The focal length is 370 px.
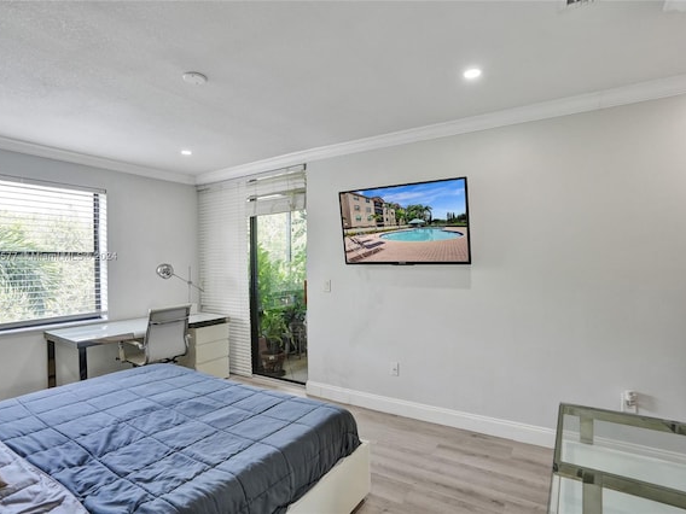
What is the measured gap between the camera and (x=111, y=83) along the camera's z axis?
225 centimetres

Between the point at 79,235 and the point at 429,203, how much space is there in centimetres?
347

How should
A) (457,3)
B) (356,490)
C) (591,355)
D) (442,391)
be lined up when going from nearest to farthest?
(457,3)
(356,490)
(591,355)
(442,391)

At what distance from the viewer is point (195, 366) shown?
13.4 ft

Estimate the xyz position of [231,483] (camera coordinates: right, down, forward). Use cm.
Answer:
(-42, 86, 140)

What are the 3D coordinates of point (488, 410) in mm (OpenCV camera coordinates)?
(1147, 1212, 2883)

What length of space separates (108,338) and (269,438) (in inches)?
89.0

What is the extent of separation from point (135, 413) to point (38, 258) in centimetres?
238

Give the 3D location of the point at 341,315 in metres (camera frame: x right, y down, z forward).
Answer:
(-0.02, 0.58, 3.64)

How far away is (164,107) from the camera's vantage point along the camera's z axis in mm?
2612

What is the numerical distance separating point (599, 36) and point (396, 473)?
2739mm

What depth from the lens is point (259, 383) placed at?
4.23 m

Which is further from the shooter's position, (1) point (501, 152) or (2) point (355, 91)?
(1) point (501, 152)

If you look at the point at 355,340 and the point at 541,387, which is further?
the point at 355,340

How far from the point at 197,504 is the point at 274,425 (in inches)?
23.5

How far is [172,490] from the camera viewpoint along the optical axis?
1.36 meters

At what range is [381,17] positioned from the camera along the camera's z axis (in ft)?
5.44

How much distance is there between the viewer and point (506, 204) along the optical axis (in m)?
2.80

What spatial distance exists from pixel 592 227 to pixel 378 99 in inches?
67.2

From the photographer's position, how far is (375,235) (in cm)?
334

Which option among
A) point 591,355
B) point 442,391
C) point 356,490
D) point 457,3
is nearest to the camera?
point 457,3

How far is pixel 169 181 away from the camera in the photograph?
456 centimetres
